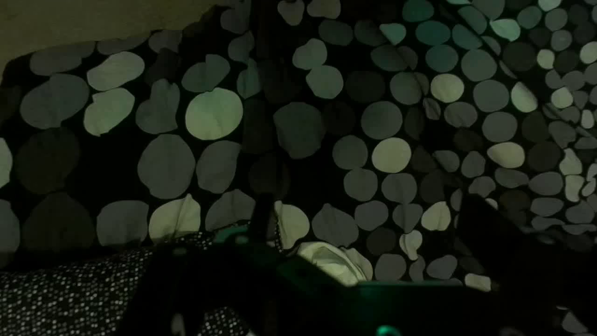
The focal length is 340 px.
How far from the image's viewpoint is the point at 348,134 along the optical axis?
55.0 cm

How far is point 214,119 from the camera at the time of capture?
21.37 inches

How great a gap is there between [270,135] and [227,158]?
0.08 metres

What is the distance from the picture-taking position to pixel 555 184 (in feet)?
1.85

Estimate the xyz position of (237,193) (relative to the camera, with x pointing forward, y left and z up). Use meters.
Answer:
(0.532, 0.098, -0.037)

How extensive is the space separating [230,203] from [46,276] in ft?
0.86

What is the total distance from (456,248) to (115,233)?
0.55 metres

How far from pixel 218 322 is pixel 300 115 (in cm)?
32.6

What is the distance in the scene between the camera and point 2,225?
1.794 feet

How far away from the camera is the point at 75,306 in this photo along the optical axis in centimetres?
44.8

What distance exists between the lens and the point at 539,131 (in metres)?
0.57

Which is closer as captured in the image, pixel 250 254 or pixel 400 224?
pixel 250 254

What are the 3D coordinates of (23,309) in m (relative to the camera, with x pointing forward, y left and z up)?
(0.445, 0.361, -0.182)

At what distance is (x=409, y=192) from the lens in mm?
552

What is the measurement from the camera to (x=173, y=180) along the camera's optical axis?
535mm

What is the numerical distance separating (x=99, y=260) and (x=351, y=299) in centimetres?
52.5

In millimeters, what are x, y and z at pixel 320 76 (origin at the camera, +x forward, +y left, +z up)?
(562, -33, 153)

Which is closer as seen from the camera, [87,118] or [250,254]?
[250,254]

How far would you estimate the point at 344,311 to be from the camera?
0.07m

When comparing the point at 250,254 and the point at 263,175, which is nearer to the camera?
the point at 250,254
